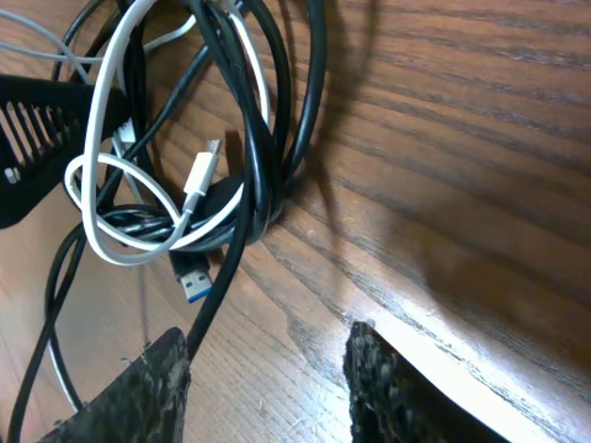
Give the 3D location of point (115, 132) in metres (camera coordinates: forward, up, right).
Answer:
(0.198, 0.046, -0.093)

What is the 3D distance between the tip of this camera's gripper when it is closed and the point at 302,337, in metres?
0.050

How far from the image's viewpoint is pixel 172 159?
0.615 feet

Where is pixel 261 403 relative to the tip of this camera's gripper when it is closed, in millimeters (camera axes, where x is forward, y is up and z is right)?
(63, -37, -3)

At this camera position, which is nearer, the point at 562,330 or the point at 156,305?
the point at 562,330

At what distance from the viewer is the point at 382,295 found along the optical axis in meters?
0.122

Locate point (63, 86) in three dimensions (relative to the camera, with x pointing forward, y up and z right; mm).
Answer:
(162, 58, -100)

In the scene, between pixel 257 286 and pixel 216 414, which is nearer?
pixel 257 286

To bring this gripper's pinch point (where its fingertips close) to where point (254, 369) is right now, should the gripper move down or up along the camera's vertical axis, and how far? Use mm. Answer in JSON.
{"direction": "down", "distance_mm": 25}

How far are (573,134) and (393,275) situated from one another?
0.054 metres

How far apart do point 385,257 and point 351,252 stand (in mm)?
12

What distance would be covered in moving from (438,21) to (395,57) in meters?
0.013

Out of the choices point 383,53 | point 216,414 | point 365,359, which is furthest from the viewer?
point 216,414

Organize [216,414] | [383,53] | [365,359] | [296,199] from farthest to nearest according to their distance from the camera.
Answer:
[216,414] > [296,199] > [383,53] > [365,359]

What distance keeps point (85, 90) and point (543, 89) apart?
169mm

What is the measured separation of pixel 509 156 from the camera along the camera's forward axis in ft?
0.327

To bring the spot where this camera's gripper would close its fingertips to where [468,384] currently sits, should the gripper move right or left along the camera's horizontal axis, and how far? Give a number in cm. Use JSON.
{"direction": "right", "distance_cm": 5.5}

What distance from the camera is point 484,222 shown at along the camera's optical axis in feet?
0.341

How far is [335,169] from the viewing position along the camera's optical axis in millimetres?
130

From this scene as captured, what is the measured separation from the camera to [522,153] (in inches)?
3.87

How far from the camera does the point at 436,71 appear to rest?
10.9 centimetres

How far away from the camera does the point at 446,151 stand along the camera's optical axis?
0.357 feet

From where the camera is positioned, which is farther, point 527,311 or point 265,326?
point 265,326

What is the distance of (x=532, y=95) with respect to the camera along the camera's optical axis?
96 mm

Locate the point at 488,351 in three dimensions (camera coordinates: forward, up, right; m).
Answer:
(0.105, -0.032, 0.048)

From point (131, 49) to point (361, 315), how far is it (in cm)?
16.8

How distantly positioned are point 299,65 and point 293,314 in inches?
3.42
